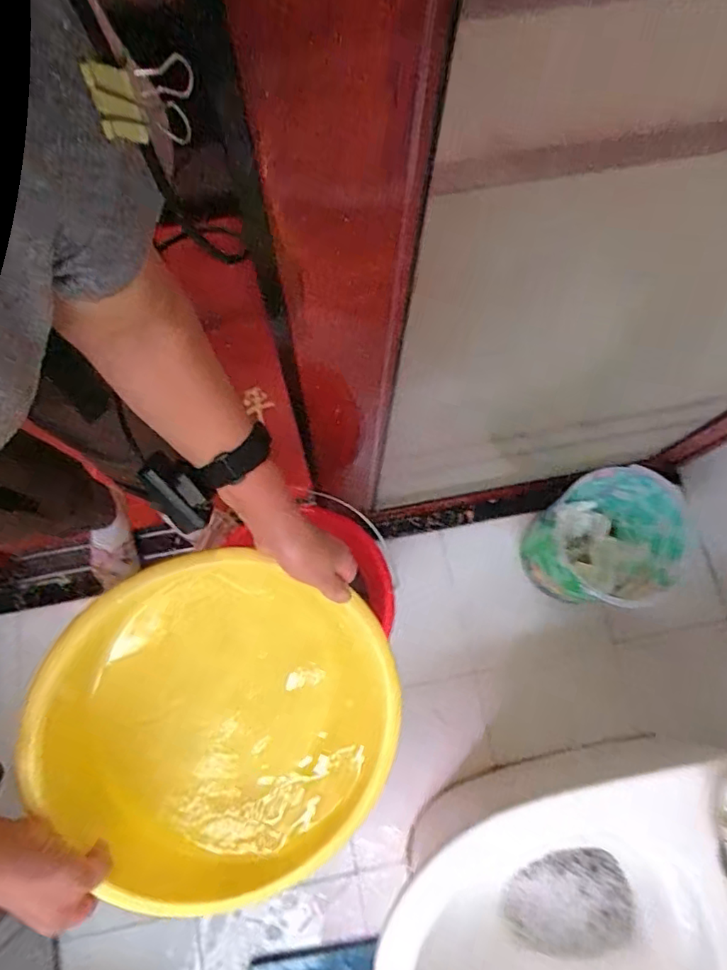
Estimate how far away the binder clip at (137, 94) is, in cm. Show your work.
Endpoints: (83, 77), (194, 77)
Actual size ≈ 3.8 cm
Size in pixels = 194 - 83 = 111 px
Focal length ≈ 560 px
Distance = focal length * actual size / size in pixels = 560 * 3.8 / 111 = 19.2 cm
